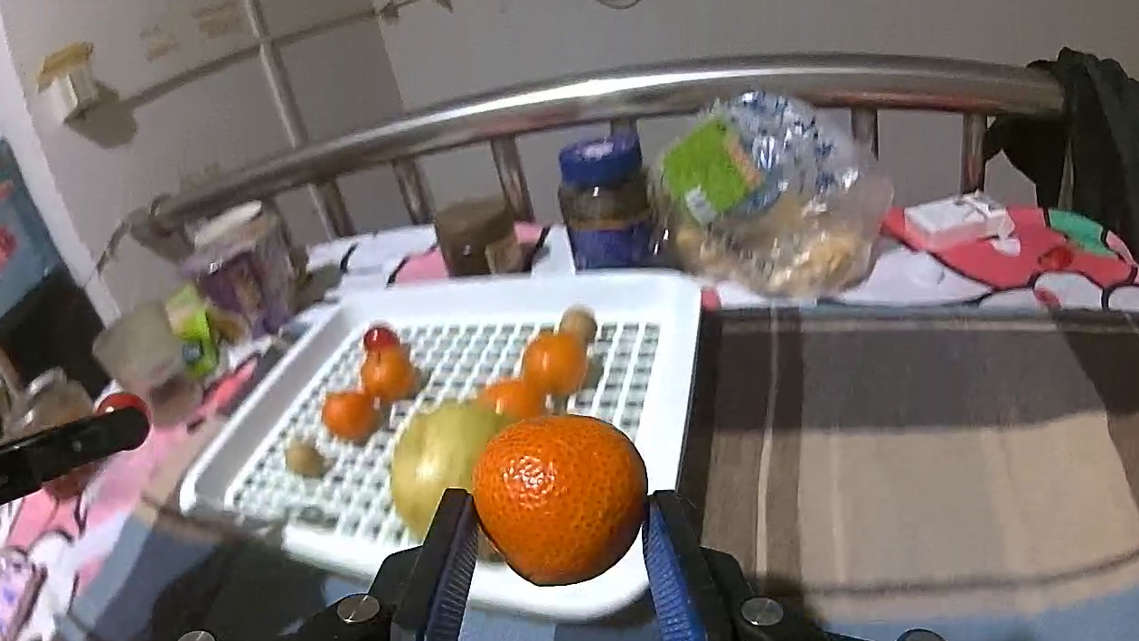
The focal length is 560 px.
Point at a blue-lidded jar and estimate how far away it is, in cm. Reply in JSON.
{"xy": [605, 208], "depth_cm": 39.5}
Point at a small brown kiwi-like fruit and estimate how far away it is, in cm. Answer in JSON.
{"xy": [304, 457], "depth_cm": 32.2}
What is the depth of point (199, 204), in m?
0.79
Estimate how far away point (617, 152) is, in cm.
38.2
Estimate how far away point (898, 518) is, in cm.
22.7
